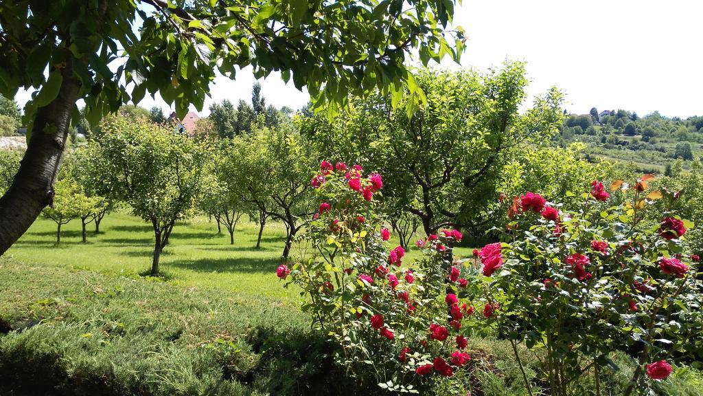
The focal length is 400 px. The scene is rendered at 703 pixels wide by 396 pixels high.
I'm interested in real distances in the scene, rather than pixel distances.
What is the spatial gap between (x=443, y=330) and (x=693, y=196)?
35.2 meters

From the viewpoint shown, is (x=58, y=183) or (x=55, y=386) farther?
(x=58, y=183)

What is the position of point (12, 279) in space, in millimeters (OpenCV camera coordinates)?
(-5304, 1274, 6305)

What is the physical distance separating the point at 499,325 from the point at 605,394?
5.47 feet

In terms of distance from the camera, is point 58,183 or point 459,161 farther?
point 58,183

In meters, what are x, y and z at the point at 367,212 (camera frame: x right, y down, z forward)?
(0.16, 0.15, 4.05)

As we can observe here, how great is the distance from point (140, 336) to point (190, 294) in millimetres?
1655

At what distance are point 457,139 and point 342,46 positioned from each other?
7.00 meters

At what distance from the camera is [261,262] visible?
20.6 m

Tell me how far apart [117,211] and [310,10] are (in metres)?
42.9

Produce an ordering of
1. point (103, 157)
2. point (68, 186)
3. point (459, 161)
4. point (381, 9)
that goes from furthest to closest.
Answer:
point (68, 186) → point (103, 157) → point (459, 161) → point (381, 9)

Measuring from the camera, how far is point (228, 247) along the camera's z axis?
1096 inches

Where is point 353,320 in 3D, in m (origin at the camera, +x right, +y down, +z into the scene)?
(0.02, 1.15, 3.81)

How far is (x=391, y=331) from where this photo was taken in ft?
10.8

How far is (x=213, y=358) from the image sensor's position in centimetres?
373

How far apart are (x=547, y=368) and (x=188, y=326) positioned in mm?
3752

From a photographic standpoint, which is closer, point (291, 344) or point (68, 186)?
point (291, 344)

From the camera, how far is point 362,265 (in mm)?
3775

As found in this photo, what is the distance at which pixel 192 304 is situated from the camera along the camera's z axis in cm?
524

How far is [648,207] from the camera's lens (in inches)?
115

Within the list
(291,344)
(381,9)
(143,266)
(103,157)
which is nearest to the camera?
(381,9)

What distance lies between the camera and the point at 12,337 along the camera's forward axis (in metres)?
4.12

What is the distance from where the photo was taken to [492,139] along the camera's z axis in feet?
33.7
